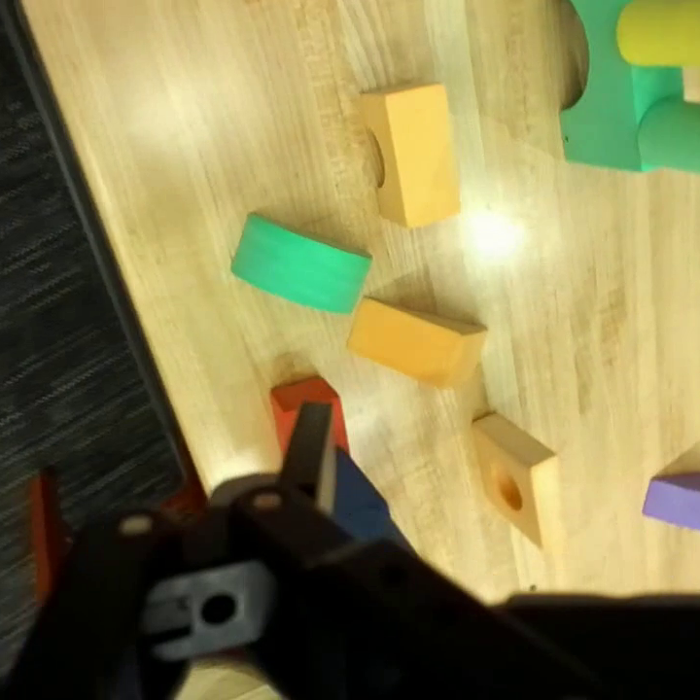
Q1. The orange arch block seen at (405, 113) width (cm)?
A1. About 4cm.

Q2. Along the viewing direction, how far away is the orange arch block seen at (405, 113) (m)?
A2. About 0.39m.

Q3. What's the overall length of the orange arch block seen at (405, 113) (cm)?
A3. About 8cm.

